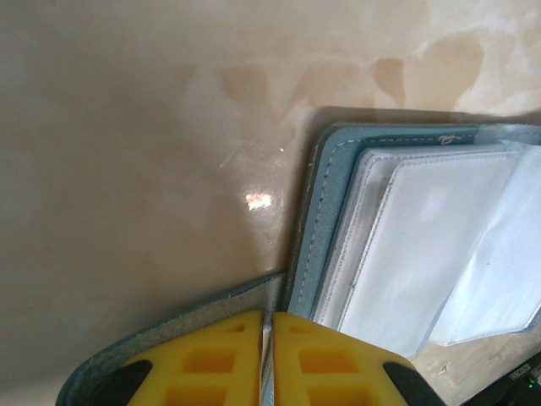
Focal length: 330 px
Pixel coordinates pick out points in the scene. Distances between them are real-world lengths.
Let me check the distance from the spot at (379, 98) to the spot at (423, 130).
1.6 centimetres
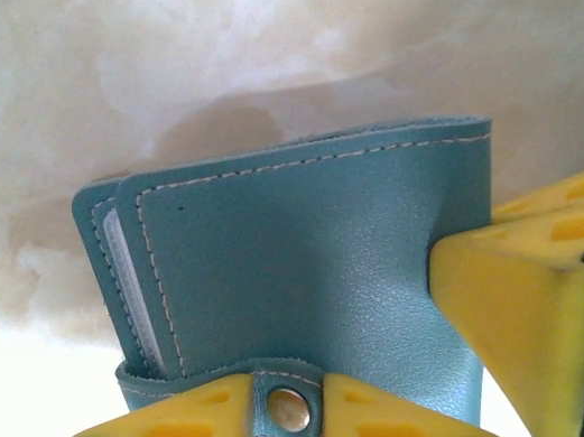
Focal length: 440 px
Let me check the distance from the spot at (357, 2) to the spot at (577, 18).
4.7 centimetres
